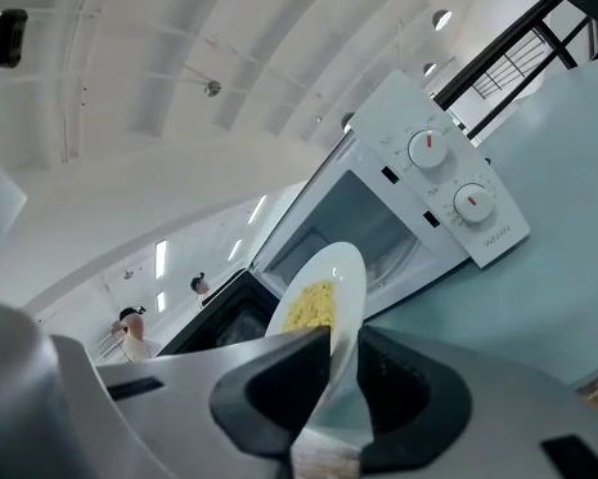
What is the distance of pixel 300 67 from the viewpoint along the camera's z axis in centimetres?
308.5

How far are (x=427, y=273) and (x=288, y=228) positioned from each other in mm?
234

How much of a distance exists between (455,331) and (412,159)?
21.1cm

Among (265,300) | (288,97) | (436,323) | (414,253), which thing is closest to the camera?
(436,323)

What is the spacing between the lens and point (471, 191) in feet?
0.475

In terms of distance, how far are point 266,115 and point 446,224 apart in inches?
174.42

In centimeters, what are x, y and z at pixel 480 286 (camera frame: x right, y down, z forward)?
(22.7, 6.6, 17.9)

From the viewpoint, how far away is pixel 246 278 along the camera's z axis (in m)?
0.402

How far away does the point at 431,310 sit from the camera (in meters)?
0.233

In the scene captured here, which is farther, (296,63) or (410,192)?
(296,63)

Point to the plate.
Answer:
(319,310)

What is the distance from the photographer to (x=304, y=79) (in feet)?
11.009

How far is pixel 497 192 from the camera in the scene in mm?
134

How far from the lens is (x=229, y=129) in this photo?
3.441 metres

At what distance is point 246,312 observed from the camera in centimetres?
38.2

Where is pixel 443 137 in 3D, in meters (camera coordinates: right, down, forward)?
(0.133, -0.098, 0.137)

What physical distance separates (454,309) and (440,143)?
0.209 m

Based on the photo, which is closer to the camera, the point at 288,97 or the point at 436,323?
the point at 436,323
